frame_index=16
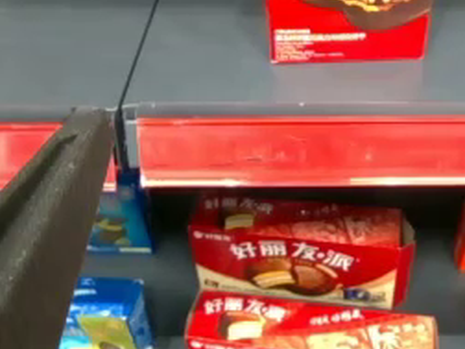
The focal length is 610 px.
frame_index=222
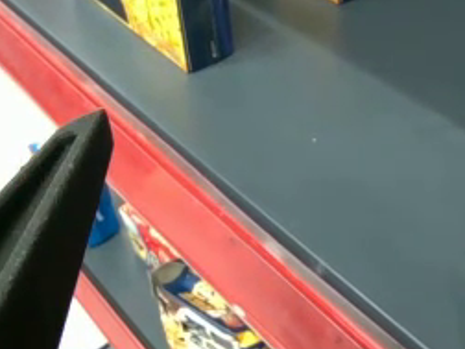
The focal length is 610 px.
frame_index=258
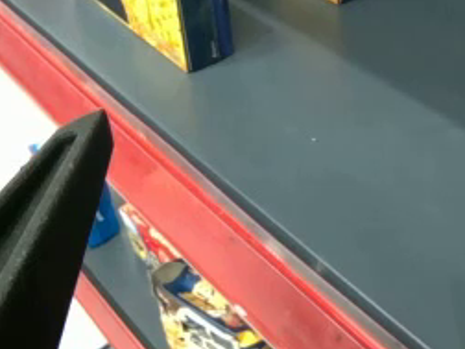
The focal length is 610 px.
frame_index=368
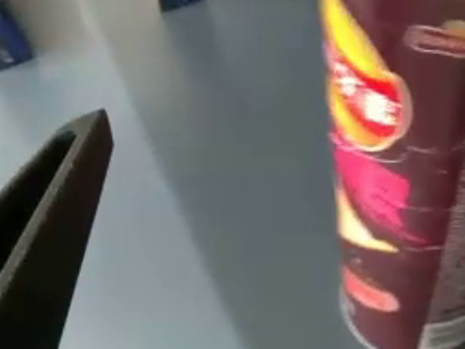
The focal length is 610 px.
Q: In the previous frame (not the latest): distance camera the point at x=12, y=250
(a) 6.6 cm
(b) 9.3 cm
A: b
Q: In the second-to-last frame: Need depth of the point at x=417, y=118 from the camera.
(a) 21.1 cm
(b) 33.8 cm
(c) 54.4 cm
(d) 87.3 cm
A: b
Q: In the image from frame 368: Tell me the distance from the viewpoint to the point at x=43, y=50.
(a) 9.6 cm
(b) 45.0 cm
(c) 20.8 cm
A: b
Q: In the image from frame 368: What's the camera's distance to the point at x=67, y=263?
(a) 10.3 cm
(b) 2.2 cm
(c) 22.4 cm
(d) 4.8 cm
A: a
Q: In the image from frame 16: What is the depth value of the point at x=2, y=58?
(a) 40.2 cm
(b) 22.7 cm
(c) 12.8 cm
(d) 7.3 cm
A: a
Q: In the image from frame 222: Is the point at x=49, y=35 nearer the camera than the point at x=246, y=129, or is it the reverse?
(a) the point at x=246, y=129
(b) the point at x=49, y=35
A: a
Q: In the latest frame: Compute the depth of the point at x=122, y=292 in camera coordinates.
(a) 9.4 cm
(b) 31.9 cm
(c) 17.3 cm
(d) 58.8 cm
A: b
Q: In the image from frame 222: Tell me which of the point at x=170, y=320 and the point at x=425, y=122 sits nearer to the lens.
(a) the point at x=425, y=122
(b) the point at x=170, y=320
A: a
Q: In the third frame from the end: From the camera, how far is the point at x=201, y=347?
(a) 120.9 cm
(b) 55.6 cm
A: b
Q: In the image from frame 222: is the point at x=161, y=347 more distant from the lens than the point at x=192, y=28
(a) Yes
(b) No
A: a
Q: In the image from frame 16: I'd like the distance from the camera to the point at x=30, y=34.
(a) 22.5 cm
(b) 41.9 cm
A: b
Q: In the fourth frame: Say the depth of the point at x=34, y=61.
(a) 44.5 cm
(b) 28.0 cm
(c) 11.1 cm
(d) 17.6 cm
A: a
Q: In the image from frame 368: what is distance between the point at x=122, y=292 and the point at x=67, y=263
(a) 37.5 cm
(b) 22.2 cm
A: b
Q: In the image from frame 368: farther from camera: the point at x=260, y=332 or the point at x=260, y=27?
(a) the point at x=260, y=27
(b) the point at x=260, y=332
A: a
